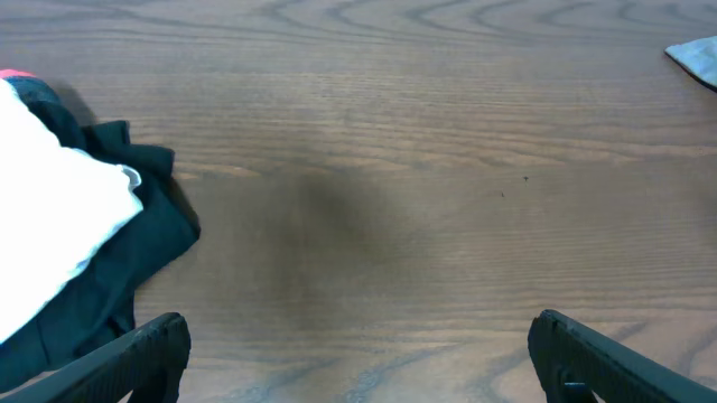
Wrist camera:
| distance from fingertips to the gathered white cloth at <71, 202> | 26.1 centimetres |
